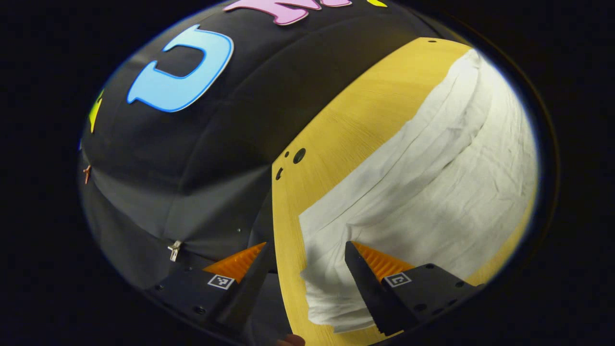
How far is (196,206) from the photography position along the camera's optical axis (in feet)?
1.426

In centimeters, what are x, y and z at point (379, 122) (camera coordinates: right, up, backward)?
(14.0, 11.7, -25.6)

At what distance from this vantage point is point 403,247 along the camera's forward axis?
0.121 metres

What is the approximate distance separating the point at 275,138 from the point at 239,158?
143 mm

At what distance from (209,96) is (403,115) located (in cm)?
43.7

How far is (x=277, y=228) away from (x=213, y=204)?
0.289 metres

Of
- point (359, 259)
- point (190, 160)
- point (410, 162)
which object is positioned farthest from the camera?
point (190, 160)

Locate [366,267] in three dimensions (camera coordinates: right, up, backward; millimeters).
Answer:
(44, -76, -87)

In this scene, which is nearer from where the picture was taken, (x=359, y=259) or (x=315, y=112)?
(x=359, y=259)

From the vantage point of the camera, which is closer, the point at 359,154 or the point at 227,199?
the point at 359,154

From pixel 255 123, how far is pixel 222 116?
4.06 inches

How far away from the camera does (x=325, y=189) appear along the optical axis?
0.938 feet

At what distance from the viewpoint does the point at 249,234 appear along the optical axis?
503 mm

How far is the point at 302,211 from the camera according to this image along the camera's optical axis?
30.6cm

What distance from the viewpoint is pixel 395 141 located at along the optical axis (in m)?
0.203

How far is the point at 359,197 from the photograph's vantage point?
8.26 inches

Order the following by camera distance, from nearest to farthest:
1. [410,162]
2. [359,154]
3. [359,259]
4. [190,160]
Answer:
[359,259] < [410,162] < [359,154] < [190,160]

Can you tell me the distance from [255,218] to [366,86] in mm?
624

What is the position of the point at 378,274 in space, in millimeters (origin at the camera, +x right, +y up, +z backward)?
(48, -75, -75)

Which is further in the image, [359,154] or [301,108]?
[301,108]

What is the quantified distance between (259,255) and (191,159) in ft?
1.454

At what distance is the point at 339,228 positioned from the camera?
0.207 m

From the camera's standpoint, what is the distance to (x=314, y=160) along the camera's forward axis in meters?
0.366
